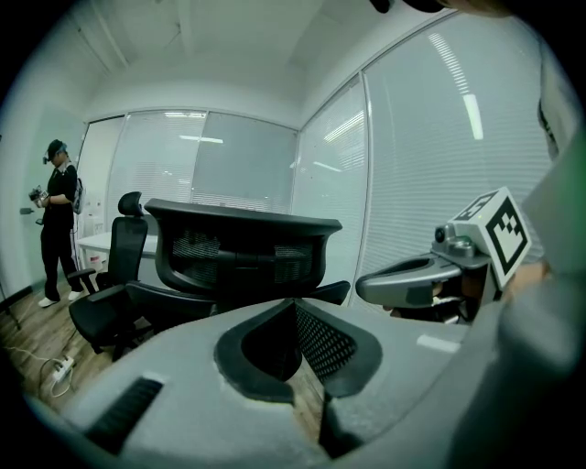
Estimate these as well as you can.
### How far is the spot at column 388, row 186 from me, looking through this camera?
0.63 metres.

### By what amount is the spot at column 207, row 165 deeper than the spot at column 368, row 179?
0.62 metres.

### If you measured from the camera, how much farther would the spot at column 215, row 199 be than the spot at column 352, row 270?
0.64 metres.

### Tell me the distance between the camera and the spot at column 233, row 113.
1.35 metres.

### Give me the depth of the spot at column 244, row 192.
1.60 metres.

